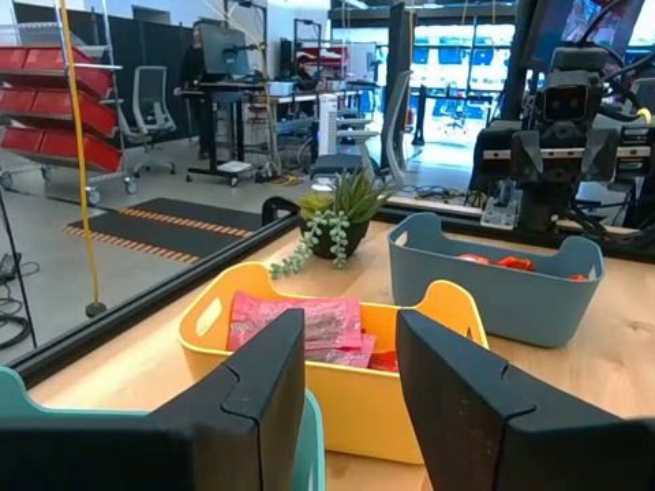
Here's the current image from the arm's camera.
Give me the difference in range between the point at [60, 78] and the point at [528, 29], the first being farther. Report lengths in millimetres. Reply in plain English.
Around 2348 mm deeper.
I want to know how far the point at [315, 217] is from the point at [528, 29]. Report lengths in millimetres. Reply in plain English.
It comes to 696 mm.
What's the distance between the point at [73, 289] and the point at [60, 78]? Report lengths in millimetres. Reply in plain English.
Looks like 1904 mm.
Compared to the point at [313, 366], how much farther from the lens is the point at [73, 289]? Report lengths in millimetres. Reply in plain English.
I'd say 2051 mm.
The point at [431, 349] from the point at [313, 366], distance? Report lengths in millimetres. Reply in plain English.
About 180 mm.
